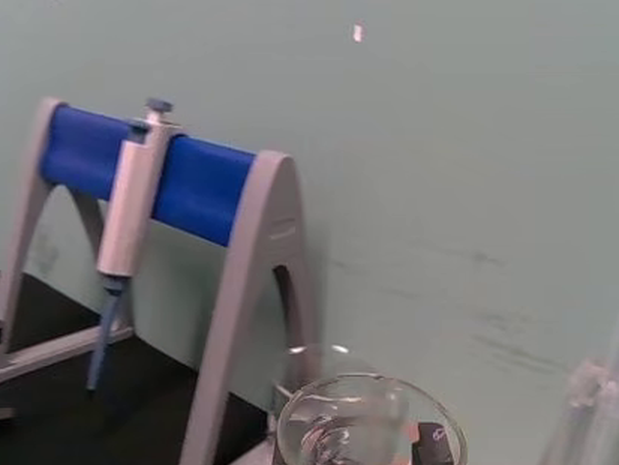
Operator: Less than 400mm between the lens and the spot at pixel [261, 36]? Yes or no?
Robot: no
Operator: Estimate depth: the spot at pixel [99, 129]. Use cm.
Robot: Seen from the camera, the spot at pixel [99, 129] lies at a depth of 51.7cm.
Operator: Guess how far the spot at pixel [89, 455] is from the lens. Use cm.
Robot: Seen from the camera, the spot at pixel [89, 455] lies at a depth of 49.5cm.
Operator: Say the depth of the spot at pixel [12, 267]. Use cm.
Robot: Looking through the camera, the spot at pixel [12, 267] is about 56.9cm away.
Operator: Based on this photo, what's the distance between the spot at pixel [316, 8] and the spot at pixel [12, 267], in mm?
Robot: The segment joining the spot at pixel [316, 8] and the spot at pixel [12, 267] has a length of 370mm.
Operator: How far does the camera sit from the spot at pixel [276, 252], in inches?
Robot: From the lens, the spot at pixel [276, 252] is about 16.6in away.
